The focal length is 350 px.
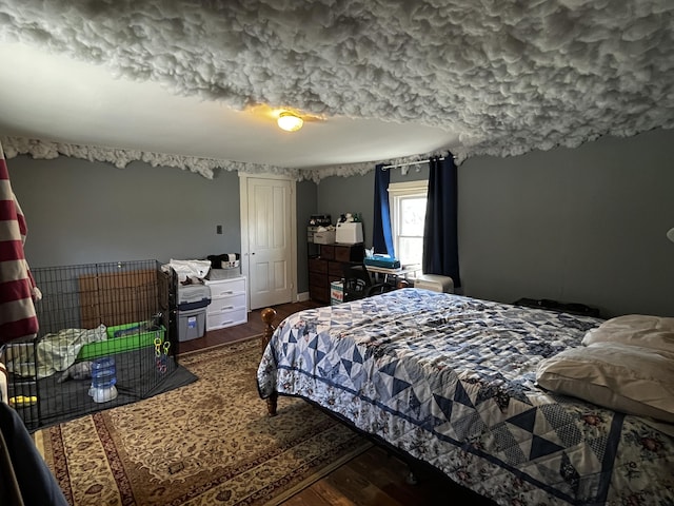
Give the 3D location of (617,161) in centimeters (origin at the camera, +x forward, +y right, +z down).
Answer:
(299, 237, -77)

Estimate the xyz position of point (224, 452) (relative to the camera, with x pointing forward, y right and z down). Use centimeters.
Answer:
(220, -70, 124)

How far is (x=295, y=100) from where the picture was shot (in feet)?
7.32

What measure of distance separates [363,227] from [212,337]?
2625 mm

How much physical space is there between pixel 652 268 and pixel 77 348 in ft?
16.7

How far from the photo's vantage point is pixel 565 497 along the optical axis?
1285 millimetres

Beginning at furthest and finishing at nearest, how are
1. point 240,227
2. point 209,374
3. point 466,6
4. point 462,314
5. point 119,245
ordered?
point 240,227 > point 119,245 > point 209,374 > point 462,314 > point 466,6

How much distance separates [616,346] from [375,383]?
116cm

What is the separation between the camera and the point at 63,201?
3818 millimetres

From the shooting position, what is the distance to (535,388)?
59.7 inches

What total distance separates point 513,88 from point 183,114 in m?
2.26

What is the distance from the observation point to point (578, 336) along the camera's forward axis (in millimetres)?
2195

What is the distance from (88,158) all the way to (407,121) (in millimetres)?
3478

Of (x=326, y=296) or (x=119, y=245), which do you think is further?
(x=326, y=296)

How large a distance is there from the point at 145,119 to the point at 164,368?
7.32 feet

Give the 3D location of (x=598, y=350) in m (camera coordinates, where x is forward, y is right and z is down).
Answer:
(1.57, 1.16, 0.43)

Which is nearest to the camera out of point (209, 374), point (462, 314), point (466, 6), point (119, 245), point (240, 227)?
point (466, 6)

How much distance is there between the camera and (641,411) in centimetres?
127

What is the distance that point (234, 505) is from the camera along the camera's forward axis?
1.80m

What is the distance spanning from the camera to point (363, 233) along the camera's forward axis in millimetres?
5383

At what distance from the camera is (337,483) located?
6.46 feet

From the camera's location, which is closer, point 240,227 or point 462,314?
point 462,314

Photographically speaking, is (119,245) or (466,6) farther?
(119,245)
